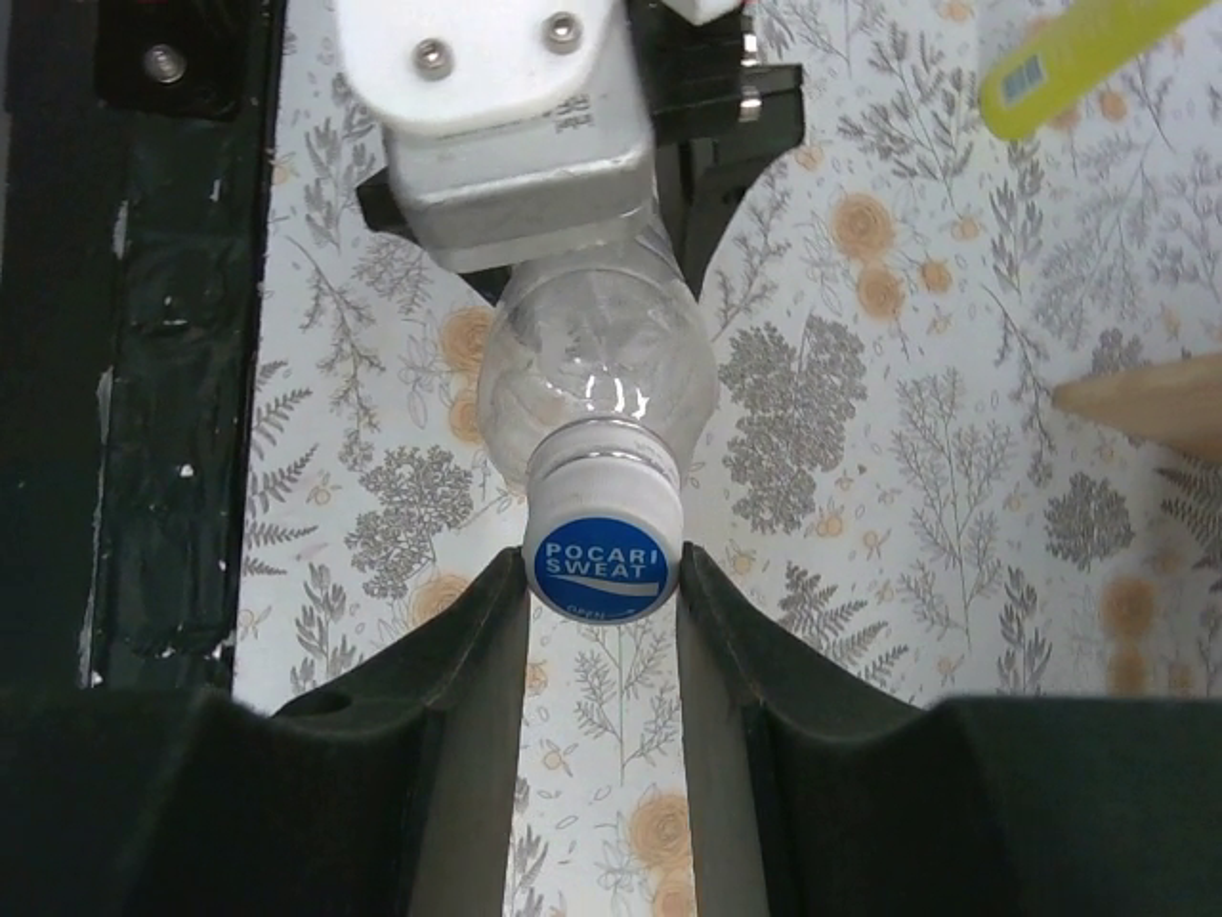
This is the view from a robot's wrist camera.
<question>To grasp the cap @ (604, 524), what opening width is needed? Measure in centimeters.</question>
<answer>I'd estimate 2.8 cm.</answer>
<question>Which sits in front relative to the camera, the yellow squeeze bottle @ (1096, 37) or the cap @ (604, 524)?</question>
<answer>The cap sits closer.</answer>
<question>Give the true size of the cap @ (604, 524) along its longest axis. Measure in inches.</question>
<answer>It measures roughly 1.6 in.</answer>
